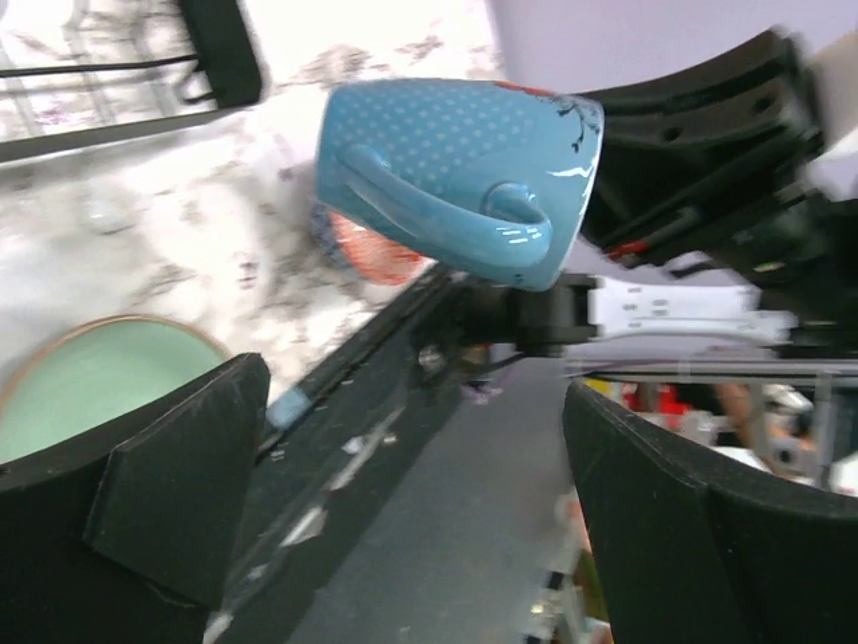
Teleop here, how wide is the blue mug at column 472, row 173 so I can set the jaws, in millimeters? approx. 100 mm
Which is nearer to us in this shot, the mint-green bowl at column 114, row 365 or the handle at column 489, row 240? the handle
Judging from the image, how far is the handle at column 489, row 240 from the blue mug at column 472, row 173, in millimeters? approx. 32 mm
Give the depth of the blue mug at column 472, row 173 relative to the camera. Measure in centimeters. approx. 18.6 cm
